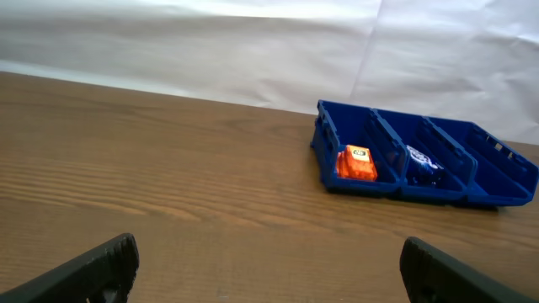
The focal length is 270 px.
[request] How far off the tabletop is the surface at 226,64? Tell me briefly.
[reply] The surface at 226,64 is 3.4 inches above the tabletop.
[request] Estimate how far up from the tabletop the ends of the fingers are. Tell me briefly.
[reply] The fingertips are 6.4 inches off the tabletop.
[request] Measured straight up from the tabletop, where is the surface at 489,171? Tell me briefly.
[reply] Relative to the tabletop, the height of the surface at 489,171 is 1.6 inches.
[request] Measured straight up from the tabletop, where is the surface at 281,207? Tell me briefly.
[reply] The surface at 281,207 is 0.0 inches above the tabletop.
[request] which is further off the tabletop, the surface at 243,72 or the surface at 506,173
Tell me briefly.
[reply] The one that's higher is the surface at 243,72.
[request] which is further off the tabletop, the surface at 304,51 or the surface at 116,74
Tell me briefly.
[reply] Of the surface at 304,51 and the surface at 116,74, the surface at 304,51 is higher.
